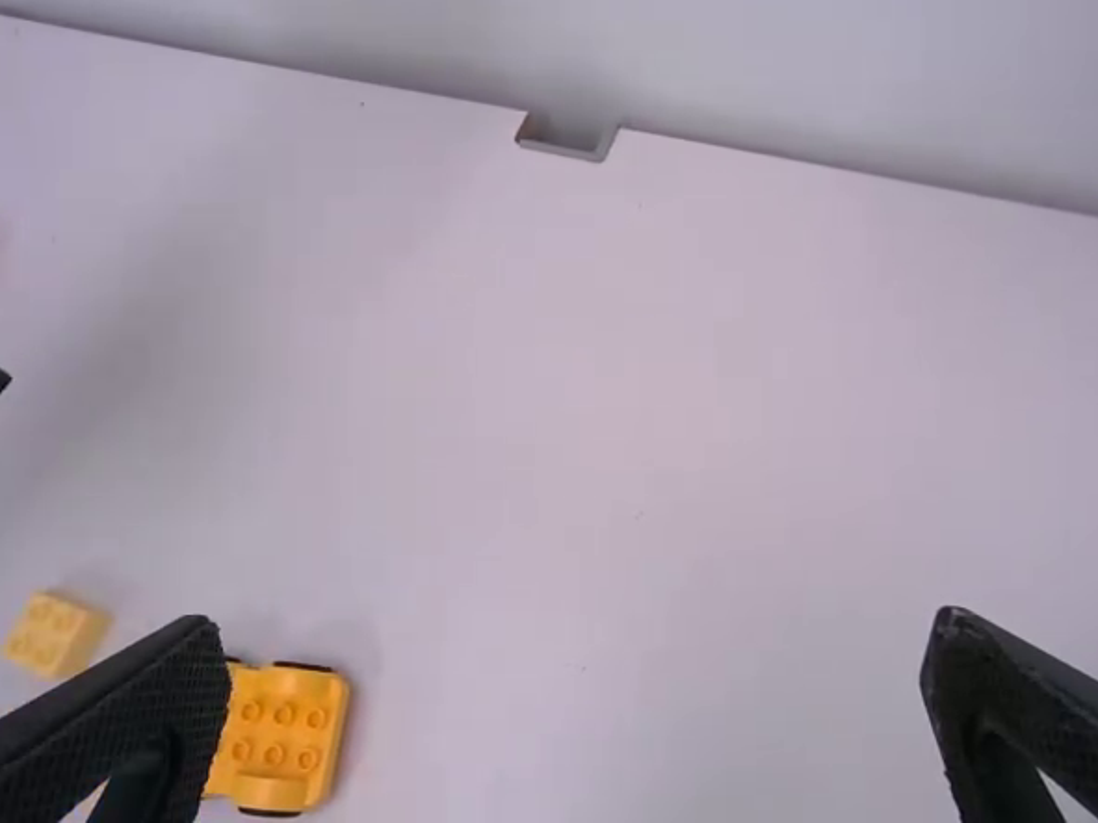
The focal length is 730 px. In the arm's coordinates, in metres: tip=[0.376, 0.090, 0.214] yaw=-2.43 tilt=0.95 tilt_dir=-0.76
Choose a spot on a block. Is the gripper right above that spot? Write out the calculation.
Block: at (58, 632)
Going straight down, the gripper lands at: (659, 734)
Offset right in the image ≈ -0.291 m
Offset up in the image ≈ 0.047 m
Image right, in the arm's axes = (cos(yaw), sin(yaw)) = (cos(-2.43), sin(-2.43)) = (-0.757, -0.653)
Image up, in the arm's axes = (-sin(yaw), cos(yaw)) = (0.653, -0.757)
Move = offset right × image right + offset up × image up = -0.291 × (-0.757, -0.653) + 0.047 × (0.653, -0.757) = (0.251, 0.154) m
Target = tip + move = (0.376, 0.090) + (0.251, 0.154) = (0.627, 0.244) m
Distance to move = √(0.251² + 0.154²) = 0.294 m
Lined up (within 0.02 m)? 0.294 ≥ 0.02, so no
